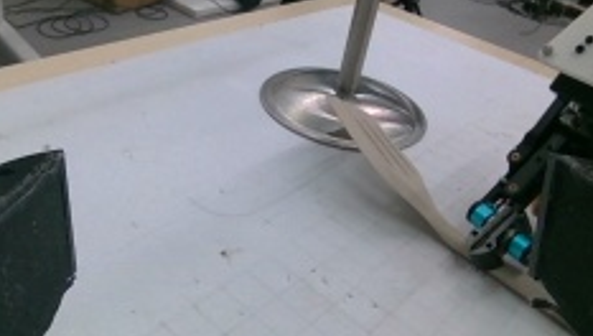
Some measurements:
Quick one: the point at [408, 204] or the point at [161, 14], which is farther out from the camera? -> the point at [161, 14]
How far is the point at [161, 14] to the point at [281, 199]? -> 206.7 cm
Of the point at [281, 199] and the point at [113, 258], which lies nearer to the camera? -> the point at [113, 258]
